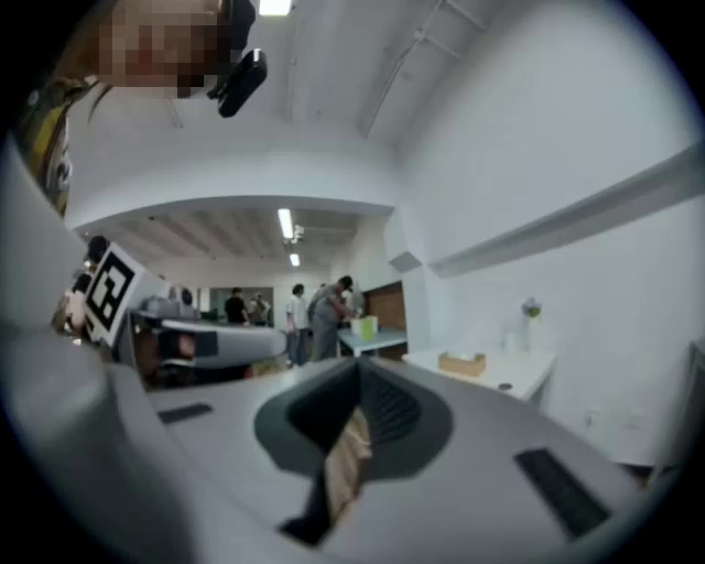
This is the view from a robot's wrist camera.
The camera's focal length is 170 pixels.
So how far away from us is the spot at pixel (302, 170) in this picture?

1.371 m

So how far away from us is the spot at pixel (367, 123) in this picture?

1.534 m

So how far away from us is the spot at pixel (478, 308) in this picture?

1.081 m

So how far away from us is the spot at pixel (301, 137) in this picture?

1.444 m

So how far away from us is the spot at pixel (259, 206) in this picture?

1.377 m

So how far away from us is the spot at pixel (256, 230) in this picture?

4.132 m

